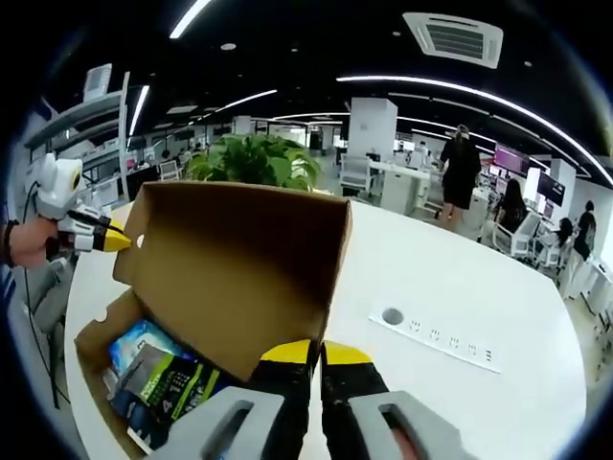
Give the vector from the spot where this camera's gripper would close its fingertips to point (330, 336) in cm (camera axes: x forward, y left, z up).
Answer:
(16.8, -1.2, -8.6)

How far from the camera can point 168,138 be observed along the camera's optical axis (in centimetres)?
404.1

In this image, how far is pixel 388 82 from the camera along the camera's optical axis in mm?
3305

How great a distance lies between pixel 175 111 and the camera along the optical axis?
3684 millimetres

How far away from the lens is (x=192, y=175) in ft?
1.485

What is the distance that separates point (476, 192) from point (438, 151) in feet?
10.918

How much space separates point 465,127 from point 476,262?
2.422 m

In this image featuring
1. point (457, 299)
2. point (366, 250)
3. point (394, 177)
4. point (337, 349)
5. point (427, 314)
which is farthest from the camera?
point (394, 177)

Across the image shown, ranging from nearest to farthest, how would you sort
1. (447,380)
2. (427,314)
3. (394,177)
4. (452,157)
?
(447,380), (427,314), (452,157), (394,177)

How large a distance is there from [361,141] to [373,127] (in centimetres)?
50.1

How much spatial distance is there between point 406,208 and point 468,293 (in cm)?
269.1

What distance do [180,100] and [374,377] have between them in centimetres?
611.5

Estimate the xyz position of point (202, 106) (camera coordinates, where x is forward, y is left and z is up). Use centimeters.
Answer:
(408.0, 322.9, 399.6)

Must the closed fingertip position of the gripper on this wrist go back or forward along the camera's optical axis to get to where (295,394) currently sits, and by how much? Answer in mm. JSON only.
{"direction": "back", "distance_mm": 68}

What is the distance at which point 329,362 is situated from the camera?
0.269 ft

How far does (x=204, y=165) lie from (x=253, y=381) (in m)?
0.542

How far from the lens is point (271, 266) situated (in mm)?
160

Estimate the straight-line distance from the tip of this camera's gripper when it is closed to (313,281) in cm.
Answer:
3.8

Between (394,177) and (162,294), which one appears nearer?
(162,294)

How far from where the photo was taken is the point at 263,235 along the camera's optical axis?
165mm

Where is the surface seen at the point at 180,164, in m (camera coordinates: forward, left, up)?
(4.120, 3.536, 2.159)

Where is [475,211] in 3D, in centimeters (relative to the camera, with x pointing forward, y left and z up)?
(213.0, -220.2, 49.0)

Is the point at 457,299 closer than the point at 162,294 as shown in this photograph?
No

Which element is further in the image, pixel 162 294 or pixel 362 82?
pixel 362 82

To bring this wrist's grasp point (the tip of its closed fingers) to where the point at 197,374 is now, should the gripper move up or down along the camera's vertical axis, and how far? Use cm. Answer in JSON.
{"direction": "down", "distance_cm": 7.2}

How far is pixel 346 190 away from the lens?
322.0 cm

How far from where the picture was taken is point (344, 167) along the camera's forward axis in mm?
3001
